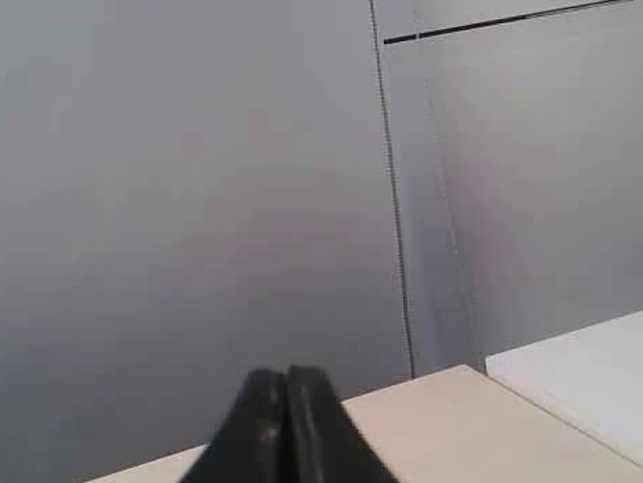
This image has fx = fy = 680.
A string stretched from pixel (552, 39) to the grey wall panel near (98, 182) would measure 0.68 m.
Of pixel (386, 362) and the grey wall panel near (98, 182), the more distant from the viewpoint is pixel (386, 362).
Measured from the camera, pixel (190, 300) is 0.93 m away.
